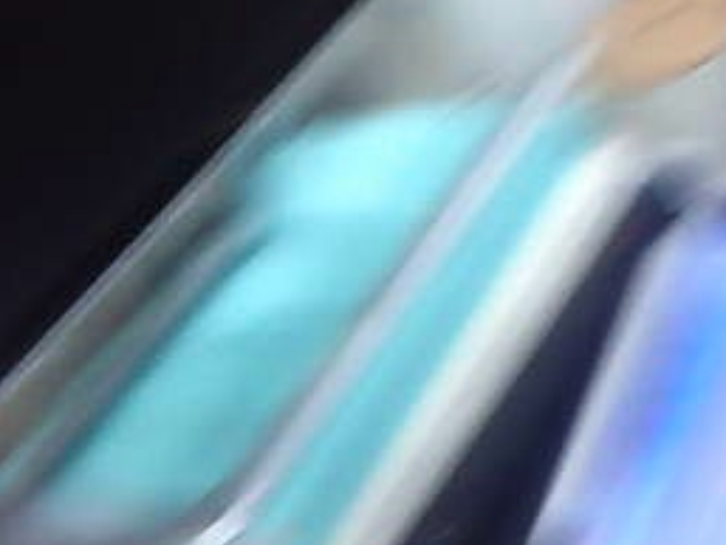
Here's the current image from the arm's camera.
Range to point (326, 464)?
47.7 centimetres

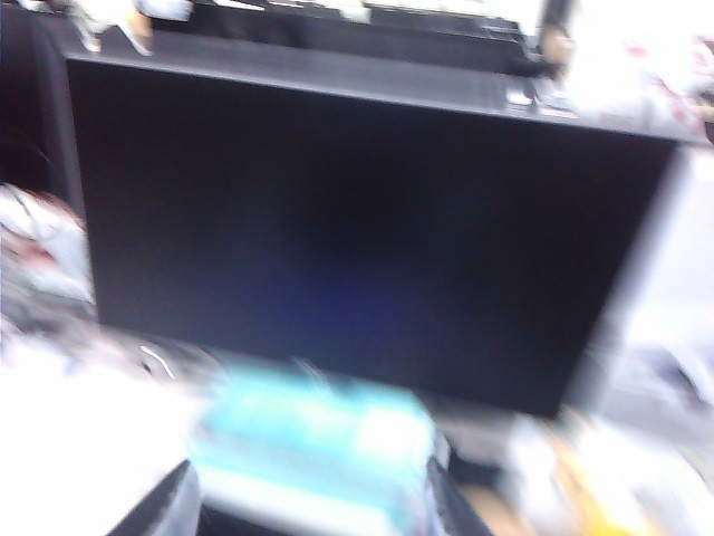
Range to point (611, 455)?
53.0 centimetres

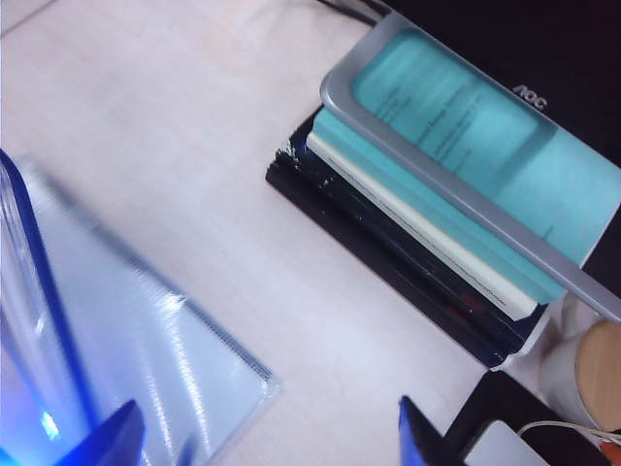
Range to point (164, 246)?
42.7 centimetres

